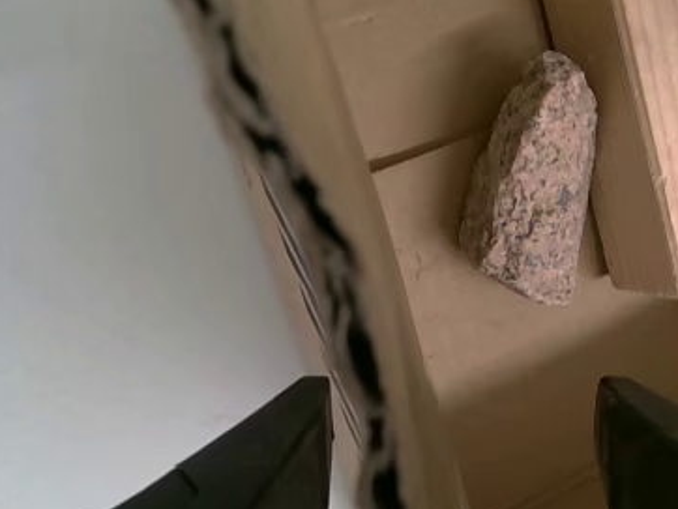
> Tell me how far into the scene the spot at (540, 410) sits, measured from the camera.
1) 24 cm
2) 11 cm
1)
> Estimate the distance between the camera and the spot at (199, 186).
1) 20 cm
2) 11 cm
1)
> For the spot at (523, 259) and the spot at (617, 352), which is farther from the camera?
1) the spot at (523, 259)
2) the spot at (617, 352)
2)
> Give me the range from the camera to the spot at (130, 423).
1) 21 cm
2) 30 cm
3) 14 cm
1)
